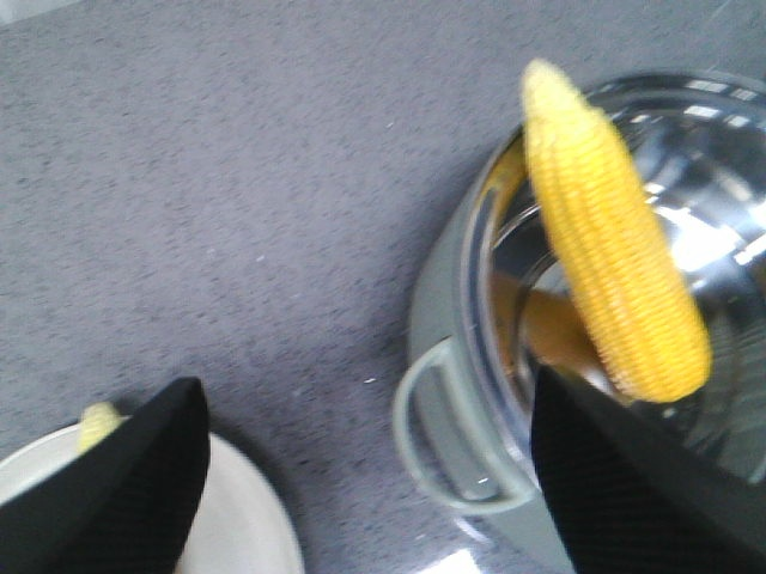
Aiming the tool tip at the white plate without moving forward requires 6.8 cm to the left and 18.7 cm down.
Counting only the direction the gripper points, the white plate is ahead of the jaw tips by 14.9 cm.
The corn at (642, 319) lies to the gripper's right.
Along where the gripper points, the separation between its tips and the corn at (642, 319) is 14.8 cm.
